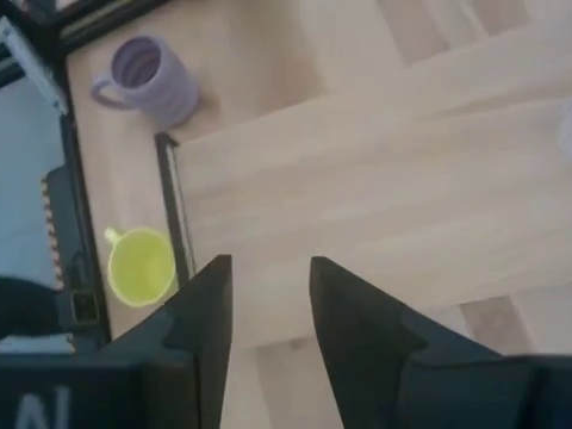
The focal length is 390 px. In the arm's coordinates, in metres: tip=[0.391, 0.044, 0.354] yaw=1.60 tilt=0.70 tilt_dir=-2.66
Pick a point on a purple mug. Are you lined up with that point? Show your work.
Purple mug: at (154, 81)
Where the gripper would land if it went straight down: (347, 304)
Error right in the image ≈ -0.206 m
Error up in the image ≈ 0.261 m
Image right, in the arm's axes = (cos(yaw), sin(yaw)) = (cos(1.60), sin(1.60)) = (-0.029, 1.000)
Image up, in the arm's axes = (-sin(yaw), cos(yaw)) = (-1.000, -0.029)
Move = error right × image right + error up × image up = -0.206 × (-0.029, 1.000) + 0.261 × (-1.000, -0.029) = (-0.255, -0.214) m
New position = tip + move = (0.391, 0.044) + (-0.255, -0.214) = (0.136, -0.170) m
Length of the move = √((-0.255)² + (-0.214)²) = 0.333 m
Lined up (within 0.02 m)? 0.333 ≥ 0.02, so no
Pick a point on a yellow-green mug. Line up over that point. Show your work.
Yellow-green mug: at (141, 260)
Where the gripper would land if it went straight down: (347, 304)
Error right in the image ≈ -0.242 m
Error up in the image ≈ 0.056 m
Image right, in the arm's axes = (cos(yaw), sin(yaw)) = (cos(1.60), sin(1.60)) = (-0.029, 1.000)
Image up, in the arm's axes = (-sin(yaw), cos(yaw)) = (-1.000, -0.029)
Move = error right × image right + error up × image up = -0.242 × (-0.029, 1.000) + 0.056 × (-1.000, -0.029) = (-0.049, -0.244) m
New position = tip + move = (0.391, 0.044) + (-0.049, -0.244) = (0.342, -0.200) m
Length of the move = √((-0.049)² + (-0.244)²) = 0.249 m
Lined up before moving (within 0.02 m)? 0.249 ≥ 0.02, so no
